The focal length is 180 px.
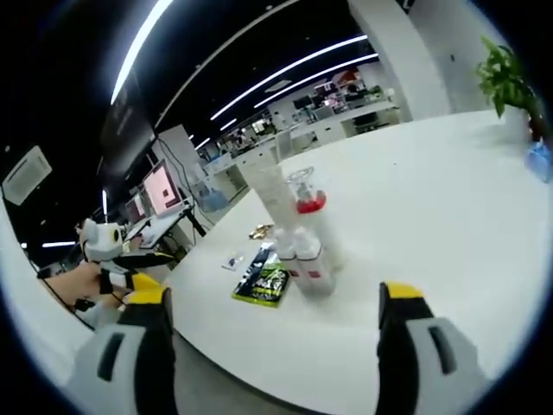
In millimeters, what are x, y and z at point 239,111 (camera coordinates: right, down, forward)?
(-1054, -2871, 4846)

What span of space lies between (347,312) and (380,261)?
0.096 meters

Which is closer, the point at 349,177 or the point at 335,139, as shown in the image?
the point at 349,177

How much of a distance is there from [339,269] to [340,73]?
18.951 feet

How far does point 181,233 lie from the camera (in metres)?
2.038

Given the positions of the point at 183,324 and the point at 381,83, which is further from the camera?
the point at 381,83

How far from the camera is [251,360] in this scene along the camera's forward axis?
0.184 meters

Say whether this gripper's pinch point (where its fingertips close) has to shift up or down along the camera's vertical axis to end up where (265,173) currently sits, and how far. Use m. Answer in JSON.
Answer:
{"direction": "up", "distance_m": 0.101}

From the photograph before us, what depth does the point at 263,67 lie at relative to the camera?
3.480m

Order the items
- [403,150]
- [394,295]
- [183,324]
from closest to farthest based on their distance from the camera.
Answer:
[394,295] < [183,324] < [403,150]

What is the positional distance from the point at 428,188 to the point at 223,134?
5.541 m

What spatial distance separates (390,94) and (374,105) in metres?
1.774

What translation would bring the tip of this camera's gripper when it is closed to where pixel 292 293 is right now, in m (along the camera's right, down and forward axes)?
(0.018, 0.087, 0.146)

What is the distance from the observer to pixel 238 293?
325 millimetres

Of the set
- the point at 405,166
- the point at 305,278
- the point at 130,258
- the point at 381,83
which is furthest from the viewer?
the point at 381,83

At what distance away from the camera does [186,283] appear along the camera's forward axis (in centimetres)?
44.6

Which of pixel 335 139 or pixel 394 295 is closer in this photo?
pixel 394 295

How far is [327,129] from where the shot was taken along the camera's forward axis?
85.14 inches

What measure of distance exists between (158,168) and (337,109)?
4.133 meters

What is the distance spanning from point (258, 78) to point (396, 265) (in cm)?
510.7

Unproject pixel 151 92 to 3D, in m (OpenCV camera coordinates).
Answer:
(-2.235, -2.064, 2.227)

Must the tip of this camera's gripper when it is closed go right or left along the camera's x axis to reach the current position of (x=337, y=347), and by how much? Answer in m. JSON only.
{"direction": "right", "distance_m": 0.063}

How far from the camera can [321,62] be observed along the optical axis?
3.893 meters

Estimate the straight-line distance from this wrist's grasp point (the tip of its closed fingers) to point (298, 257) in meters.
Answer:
0.093

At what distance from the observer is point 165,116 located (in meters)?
3.503

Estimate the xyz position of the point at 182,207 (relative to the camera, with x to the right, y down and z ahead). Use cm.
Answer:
(-39.4, 0.2, 70.7)

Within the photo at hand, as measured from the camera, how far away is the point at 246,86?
4085 millimetres
